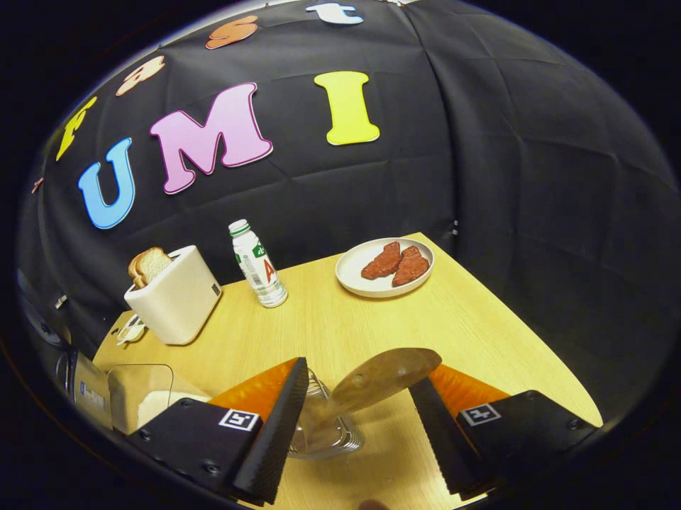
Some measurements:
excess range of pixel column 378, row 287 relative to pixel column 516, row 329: 197 mm.
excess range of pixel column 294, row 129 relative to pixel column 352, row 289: 162 mm.
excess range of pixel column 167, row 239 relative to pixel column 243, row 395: 538 mm.
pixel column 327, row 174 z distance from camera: 674 mm.
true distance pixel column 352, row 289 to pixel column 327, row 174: 441 mm.
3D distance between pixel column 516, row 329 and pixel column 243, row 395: 345 mm.
